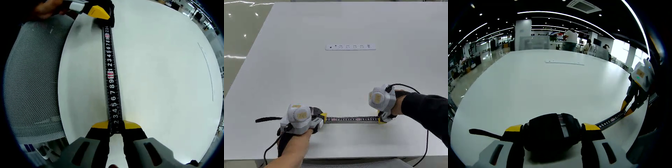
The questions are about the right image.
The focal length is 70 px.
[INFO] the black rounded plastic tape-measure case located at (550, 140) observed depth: 2.6 inches
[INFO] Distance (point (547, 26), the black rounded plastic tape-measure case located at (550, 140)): 281.1 inches
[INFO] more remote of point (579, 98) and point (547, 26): point (547, 26)
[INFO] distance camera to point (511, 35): 158.4 inches
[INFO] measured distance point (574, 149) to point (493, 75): 18.0 inches
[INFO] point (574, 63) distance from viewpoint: 21.2 inches
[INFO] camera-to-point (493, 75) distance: 11.5 inches
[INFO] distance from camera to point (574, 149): 4.3 inches
